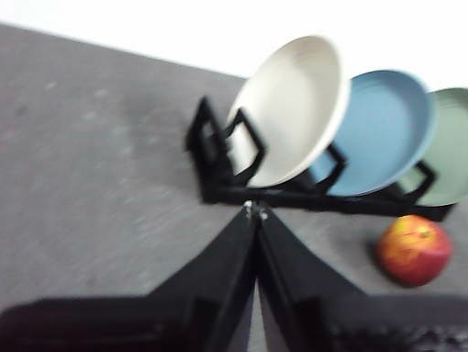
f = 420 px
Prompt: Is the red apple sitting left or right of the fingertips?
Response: Right

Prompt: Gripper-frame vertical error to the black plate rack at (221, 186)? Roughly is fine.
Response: Down: 15 cm

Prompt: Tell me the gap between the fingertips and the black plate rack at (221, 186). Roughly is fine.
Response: 35 cm

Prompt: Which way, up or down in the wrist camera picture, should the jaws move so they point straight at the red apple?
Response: Down

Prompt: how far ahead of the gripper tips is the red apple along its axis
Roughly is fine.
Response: 27 cm

